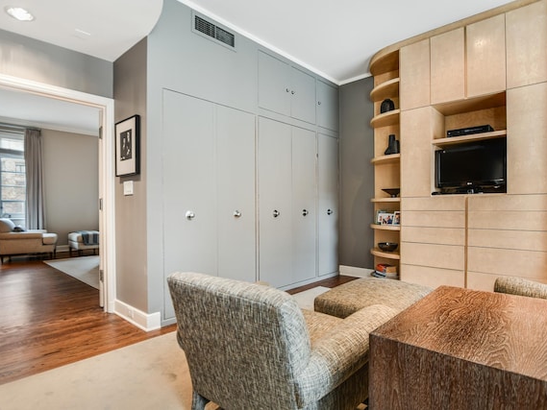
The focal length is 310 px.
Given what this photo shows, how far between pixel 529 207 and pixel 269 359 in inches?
116

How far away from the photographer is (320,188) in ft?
14.1

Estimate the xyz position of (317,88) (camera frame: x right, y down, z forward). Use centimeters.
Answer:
(61, -160, 428)

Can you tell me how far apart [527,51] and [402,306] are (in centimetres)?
268

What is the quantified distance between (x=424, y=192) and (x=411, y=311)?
97.3 inches

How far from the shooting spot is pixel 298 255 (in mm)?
3960

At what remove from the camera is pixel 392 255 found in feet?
11.9

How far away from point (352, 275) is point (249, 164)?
2.32 m

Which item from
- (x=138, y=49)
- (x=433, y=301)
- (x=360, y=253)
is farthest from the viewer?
(x=360, y=253)

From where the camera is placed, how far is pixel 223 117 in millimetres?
3118

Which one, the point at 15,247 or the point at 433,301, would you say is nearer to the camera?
the point at 433,301

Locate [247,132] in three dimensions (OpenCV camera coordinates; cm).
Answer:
(-28, -78, 334)

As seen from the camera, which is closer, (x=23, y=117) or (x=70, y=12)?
(x=70, y=12)

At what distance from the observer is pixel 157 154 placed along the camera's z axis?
264 centimetres

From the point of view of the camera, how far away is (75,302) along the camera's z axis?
3.33 meters

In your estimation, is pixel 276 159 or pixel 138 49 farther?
pixel 276 159

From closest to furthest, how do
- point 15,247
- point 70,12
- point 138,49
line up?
point 70,12 < point 138,49 < point 15,247

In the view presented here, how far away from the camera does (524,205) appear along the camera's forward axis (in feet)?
9.23

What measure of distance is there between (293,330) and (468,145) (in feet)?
10.5

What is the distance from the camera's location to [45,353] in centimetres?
219

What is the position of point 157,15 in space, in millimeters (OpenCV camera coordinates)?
(-877, -1431, 2360)

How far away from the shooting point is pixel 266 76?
11.7 feet

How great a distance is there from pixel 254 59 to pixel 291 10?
0.66 metres
